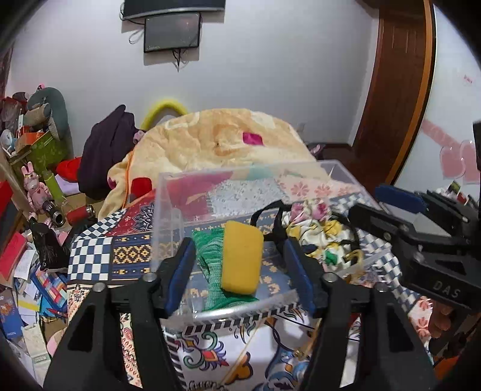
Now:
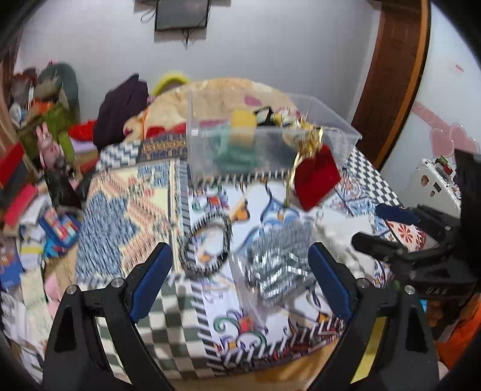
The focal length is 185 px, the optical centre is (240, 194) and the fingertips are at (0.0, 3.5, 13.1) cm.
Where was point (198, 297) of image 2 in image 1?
out of view
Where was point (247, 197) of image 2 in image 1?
[249, 348]
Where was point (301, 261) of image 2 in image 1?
out of view
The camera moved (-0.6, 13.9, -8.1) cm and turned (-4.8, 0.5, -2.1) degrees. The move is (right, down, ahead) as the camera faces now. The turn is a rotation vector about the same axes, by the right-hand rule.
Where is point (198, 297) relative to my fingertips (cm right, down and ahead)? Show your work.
Same point in image 1: out of view, so can't triangulate
Depth by eye ~ 14.5 cm
Right of the camera ~ -3.8 cm
Down from the camera ~ 9.2 cm
Offset = (right, down, depth) - fingertips = (-3.8, 9.2, 14.5) - (0.0, 3.5, 13.1) = (-3.8, 5.7, 1.4) cm
Between the fingers? no
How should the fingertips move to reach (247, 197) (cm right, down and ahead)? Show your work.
Same point in image 1: (249, 348)
Lens distortion: too large to triangulate
Depth by eye ~ 22.9 cm
Right of the camera = (x - centre x) * depth / focal length = (247 - 240) * 22.9 / 185 = 0.9 cm
Down from the camera = (y - centre y) * depth / focal length = (197 - 194) * 22.9 / 185 = 0.4 cm
Offset = (right, down, depth) - fingertips = (0.9, 0.4, 22.9) - (0.0, 3.5, 13.1) = (0.9, -3.1, 9.8) cm
Between the fingers? no
